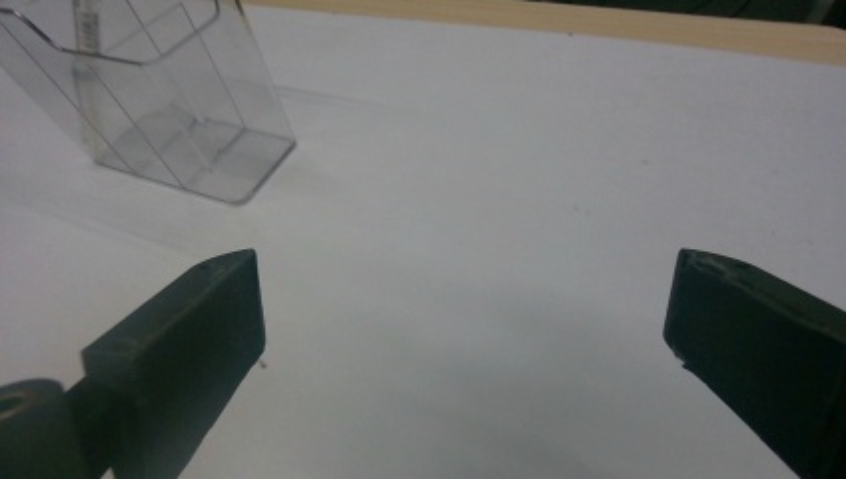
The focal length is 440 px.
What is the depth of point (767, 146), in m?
0.227
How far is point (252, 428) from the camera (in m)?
0.164
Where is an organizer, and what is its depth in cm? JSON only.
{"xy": [142, 70], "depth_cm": 17.2}
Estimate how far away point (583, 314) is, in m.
0.179
